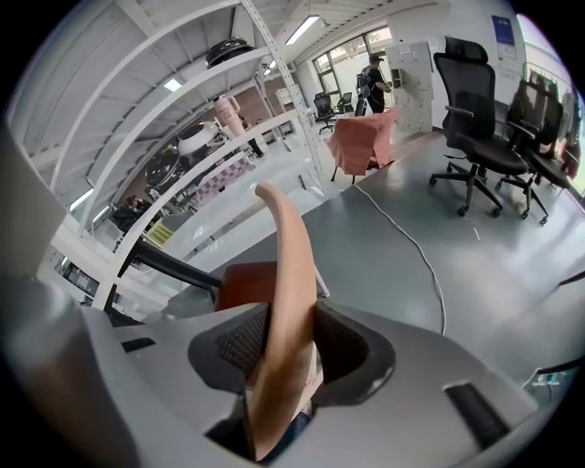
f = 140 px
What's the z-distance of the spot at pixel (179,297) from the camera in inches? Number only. 41.0
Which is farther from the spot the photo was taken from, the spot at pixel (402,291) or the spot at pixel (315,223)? spot at pixel (315,223)
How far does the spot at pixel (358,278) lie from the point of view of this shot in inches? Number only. 26.5
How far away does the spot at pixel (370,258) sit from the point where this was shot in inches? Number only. 27.9
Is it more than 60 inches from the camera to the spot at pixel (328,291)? No.
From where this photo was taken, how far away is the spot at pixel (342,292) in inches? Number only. 26.1
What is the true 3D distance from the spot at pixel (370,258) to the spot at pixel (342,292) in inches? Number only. 9.9
